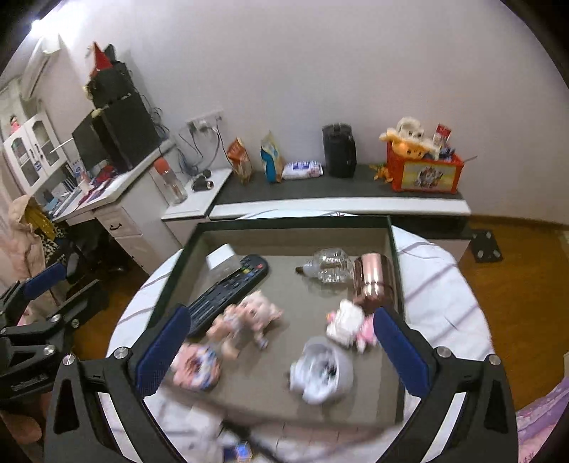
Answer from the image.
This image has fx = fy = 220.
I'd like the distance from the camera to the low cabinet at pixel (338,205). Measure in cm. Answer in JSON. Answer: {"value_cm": 83.3}
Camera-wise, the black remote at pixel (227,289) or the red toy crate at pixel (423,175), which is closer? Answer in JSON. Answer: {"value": "black remote"}
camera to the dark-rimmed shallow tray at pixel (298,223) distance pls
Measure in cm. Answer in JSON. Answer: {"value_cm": 28.8}
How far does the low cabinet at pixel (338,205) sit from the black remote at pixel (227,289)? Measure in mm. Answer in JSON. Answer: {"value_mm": 662}
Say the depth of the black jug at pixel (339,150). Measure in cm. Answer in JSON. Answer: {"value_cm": 83.2}
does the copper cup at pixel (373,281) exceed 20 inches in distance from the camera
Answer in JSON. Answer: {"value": false}
